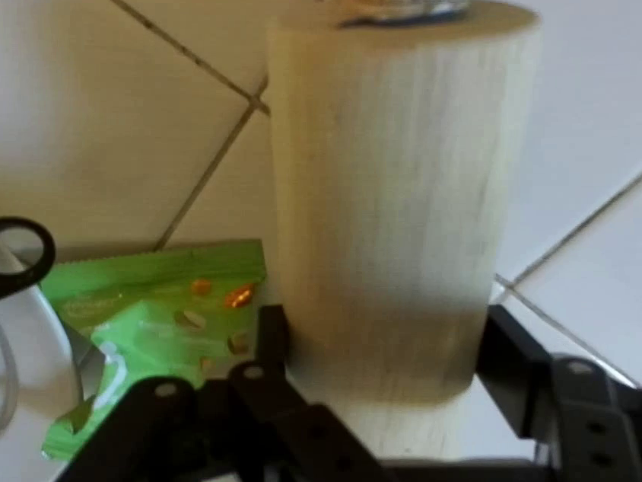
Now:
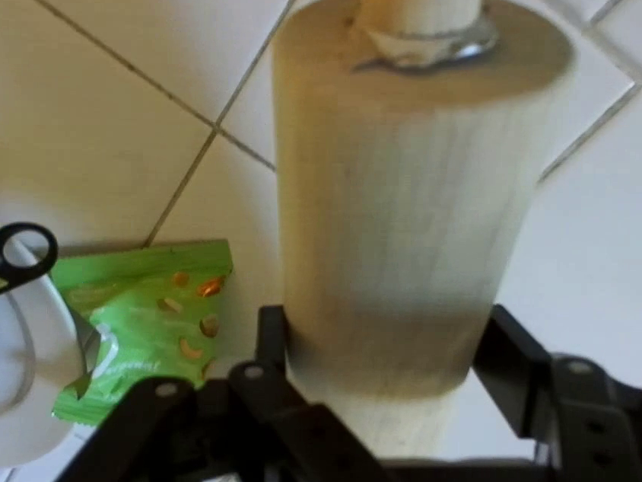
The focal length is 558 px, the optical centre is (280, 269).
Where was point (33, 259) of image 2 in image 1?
[20, 265]
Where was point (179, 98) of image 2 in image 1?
[207, 63]
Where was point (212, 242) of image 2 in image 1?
[242, 243]
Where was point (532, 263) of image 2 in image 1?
[632, 263]
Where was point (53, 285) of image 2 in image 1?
[43, 296]
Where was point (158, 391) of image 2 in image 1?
on the gripper
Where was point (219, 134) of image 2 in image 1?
[258, 109]
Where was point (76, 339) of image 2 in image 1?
[71, 360]
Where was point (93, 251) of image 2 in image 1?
[93, 255]
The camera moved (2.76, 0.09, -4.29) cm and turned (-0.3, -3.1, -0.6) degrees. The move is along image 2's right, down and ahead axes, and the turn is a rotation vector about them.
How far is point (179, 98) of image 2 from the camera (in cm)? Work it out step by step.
Match in image 1: (207, 63)
Lens distortion: small
Corrected for the turn = (207, 63) rotated by (0.3, 3.1, 0.6) degrees = (240, 60)
Parallax in x = 240 - 179 = 61 px
Pixels from centre = 240 - 280 = -40 px
Depth = (focal length × move right - pixels from centre × move ahead) / parallax = (558 × 2.76 - (-40) × (-4.29)) / 61 = (1540.08 - 171.6) / 61 = 1368.48 / 61 = 22.4 cm
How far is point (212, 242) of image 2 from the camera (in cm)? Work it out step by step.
Match in image 1: (242, 243)
Lens distortion: small
Corrected for the turn = (242, 243) rotated by (0.3, 3.1, 0.6) degrees = (273, 240)
Parallax in x = 273 - 212 = 61 px
Pixels from centre = 273 - 280 = -7 px
Depth = (focal length × move right - pixels from centre × move ahead) / parallax = (558 × 2.76 - (-7) × (-4.29)) / 61 = (1540.08 - 30.03) / 61 = 1510.05 / 61 = 24.8 cm
